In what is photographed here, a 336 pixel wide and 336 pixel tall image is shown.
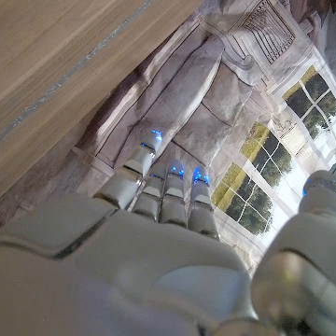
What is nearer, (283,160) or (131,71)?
(131,71)

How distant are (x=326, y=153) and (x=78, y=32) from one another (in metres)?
1.005

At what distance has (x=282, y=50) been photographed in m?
0.737

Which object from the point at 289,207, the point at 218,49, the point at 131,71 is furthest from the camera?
the point at 289,207

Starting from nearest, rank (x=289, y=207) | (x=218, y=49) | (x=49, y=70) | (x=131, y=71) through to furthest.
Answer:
1. (x=49, y=70)
2. (x=131, y=71)
3. (x=218, y=49)
4. (x=289, y=207)

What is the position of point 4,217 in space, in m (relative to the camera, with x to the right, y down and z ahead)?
(-0.416, 0.121, 0.596)

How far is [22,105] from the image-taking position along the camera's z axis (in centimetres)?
34.6

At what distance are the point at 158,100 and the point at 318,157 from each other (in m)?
0.727

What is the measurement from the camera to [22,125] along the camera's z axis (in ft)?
1.291

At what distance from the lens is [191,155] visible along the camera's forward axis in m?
0.680

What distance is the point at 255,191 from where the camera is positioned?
708 mm

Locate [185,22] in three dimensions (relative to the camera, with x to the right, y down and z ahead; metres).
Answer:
(0.061, -0.439, 0.687)

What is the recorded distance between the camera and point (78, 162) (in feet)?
1.988

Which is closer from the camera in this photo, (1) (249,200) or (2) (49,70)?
(2) (49,70)

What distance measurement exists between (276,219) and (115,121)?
658 millimetres

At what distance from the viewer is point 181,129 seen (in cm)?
70.5

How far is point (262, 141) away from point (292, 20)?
1.425ft

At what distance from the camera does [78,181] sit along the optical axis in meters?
0.596

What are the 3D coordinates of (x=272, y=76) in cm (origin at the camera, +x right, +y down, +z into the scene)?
(40.6, -33.0, 76.6)

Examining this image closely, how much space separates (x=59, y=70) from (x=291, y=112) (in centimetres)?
81.5

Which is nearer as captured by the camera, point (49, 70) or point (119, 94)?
point (49, 70)

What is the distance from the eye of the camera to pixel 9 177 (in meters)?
0.526

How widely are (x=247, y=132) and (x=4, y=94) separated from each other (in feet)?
2.141
